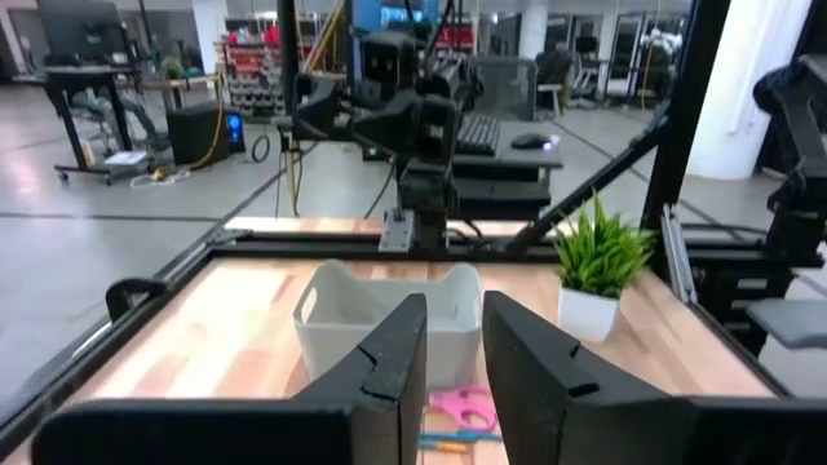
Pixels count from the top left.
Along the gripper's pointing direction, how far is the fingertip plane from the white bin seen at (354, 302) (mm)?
385 mm.
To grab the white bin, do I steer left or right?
Left.
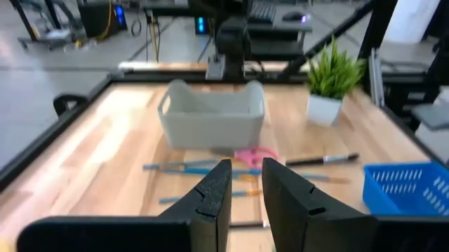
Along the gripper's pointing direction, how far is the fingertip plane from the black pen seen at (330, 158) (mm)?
266 mm.
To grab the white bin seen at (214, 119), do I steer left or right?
Left.
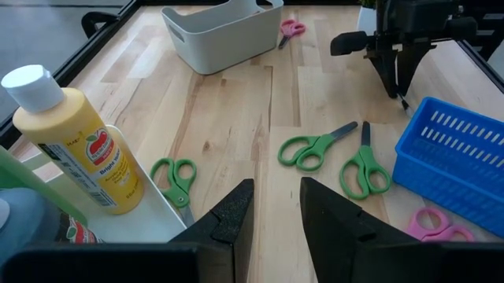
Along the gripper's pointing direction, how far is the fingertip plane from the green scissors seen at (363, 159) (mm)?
191 mm.
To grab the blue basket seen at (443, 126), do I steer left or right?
Right.
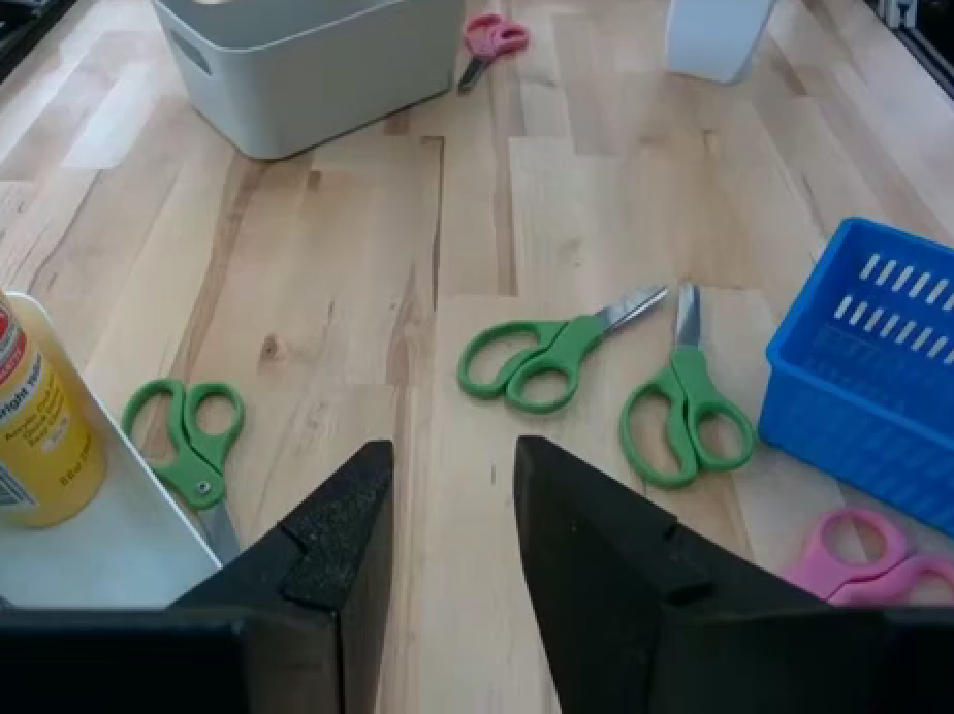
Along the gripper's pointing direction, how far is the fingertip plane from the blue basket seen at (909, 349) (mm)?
201 mm.
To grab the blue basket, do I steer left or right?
Right.
